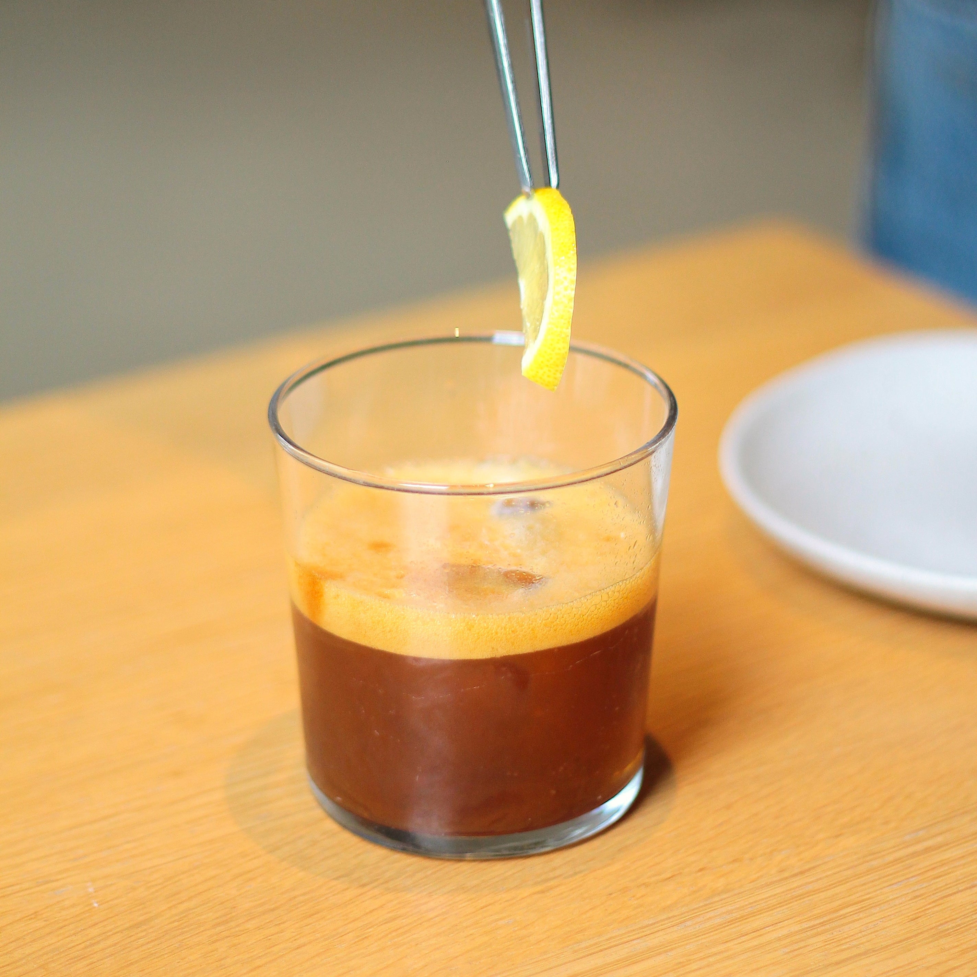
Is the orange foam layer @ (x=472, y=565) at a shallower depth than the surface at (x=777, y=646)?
Yes.
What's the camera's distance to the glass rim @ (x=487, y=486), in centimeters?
36.9 centimeters.
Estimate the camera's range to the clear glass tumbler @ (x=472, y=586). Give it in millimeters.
384 millimeters.
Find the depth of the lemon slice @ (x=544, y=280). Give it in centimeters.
40.4 centimeters.
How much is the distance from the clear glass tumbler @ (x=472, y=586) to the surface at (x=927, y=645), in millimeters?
155 millimeters.
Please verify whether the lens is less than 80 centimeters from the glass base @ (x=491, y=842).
Yes.
